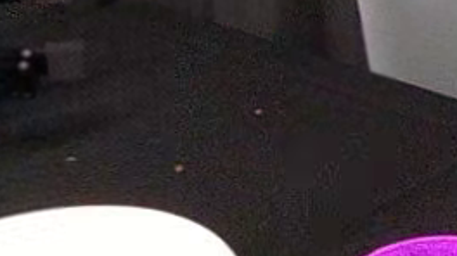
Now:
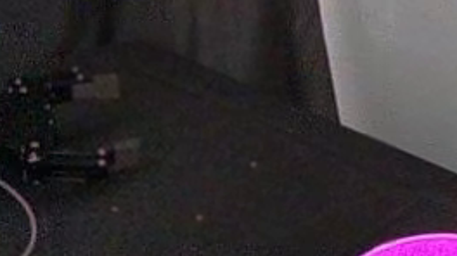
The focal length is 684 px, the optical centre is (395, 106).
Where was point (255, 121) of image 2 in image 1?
[265, 69]
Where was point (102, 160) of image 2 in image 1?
[25, 62]
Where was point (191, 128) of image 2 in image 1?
[185, 77]
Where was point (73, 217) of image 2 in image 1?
[15, 169]
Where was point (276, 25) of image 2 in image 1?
out of view
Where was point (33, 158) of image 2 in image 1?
out of view
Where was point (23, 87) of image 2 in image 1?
out of view
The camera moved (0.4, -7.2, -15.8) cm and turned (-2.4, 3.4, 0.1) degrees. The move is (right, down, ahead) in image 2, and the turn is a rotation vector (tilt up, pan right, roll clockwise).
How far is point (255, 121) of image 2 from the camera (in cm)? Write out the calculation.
Same point in image 1: (265, 69)
Lens distortion: small
Corrected for the turn = (265, 69) rotated by (2.4, -3.4, -0.1) degrees = (222, 40)
Parallax in y = 40 - 121 = -81 px
Pixels from centre = 40 - 106 = -66 px
Depth = (focal length * move down - pixels from centre * move ahead) / parallax = (684 * (-7.2) - (-66) * (-15.8)) / (-81) = (-4924.8 - 1042.8) / (-81) = -5967.6 / (-81) = 73.7 cm
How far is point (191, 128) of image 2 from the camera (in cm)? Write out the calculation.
Same point in image 1: (185, 77)
Lens distortion: small
Corrected for the turn = (185, 77) rotated by (2.4, -3.4, -0.1) degrees = (139, 48)
Parallax in y = 48 - 128 = -80 px
Pixels from centre = 48 - 106 = -58 px
Depth = (focal length * move down - pixels from centre * move ahead) / parallax = (684 * (-7.2) - (-58) * (-15.8)) / (-80) = (-4924.8 - 916.4) / (-80) = -5841.2 / (-80) = 73.0 cm
